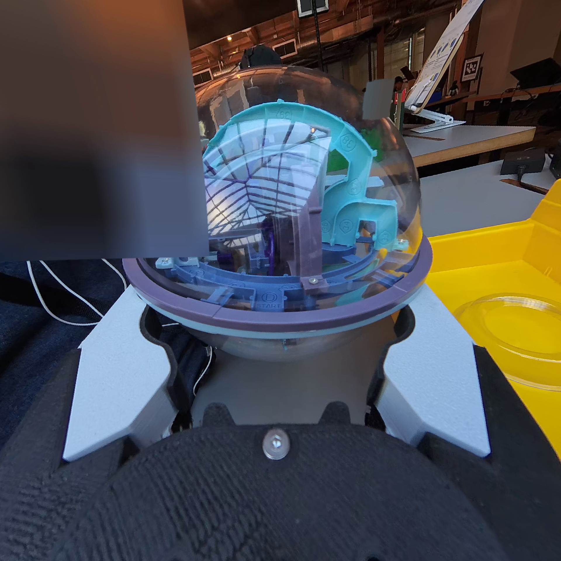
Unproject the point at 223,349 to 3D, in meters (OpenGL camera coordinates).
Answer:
(-0.026, -0.031, -0.106)

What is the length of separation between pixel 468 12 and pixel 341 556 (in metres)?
1.398

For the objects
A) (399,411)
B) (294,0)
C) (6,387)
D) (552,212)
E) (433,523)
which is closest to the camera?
(433,523)

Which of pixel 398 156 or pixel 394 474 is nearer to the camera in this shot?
pixel 394 474

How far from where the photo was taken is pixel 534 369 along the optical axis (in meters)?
0.197

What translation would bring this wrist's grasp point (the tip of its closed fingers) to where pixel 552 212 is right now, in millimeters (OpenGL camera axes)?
(311, 64, -115)

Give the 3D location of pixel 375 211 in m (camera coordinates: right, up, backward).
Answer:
(0.039, 0.029, -0.097)

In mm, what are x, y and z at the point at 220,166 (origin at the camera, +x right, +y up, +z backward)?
(-24, 46, -96)

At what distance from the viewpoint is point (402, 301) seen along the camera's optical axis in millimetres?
89

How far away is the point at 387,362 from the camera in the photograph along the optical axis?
0.236 ft

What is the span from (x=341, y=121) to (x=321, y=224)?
0.149 feet

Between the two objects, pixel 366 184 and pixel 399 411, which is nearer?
pixel 399 411

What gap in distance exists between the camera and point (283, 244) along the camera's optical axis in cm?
9.1

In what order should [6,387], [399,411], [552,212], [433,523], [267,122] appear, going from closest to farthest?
[433,523], [399,411], [267,122], [6,387], [552,212]

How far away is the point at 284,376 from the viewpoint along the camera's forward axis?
25.7 cm

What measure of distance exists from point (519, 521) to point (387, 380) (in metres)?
0.032

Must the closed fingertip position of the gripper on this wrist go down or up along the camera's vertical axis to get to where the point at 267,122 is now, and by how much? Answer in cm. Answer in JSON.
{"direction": "up", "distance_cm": 5.2}

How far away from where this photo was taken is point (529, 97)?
1.856m

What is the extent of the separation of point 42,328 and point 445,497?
10.52 inches

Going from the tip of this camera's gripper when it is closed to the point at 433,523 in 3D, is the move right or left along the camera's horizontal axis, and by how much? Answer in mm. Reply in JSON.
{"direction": "right", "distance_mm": 28}

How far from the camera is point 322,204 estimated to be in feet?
0.303

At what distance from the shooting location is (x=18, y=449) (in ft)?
0.174

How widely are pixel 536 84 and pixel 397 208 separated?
2.845 meters

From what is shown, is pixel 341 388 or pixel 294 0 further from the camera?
pixel 294 0

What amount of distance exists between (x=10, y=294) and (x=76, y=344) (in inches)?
2.29

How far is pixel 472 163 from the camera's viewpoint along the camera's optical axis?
0.725 metres

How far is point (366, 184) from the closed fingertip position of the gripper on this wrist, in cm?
7.2
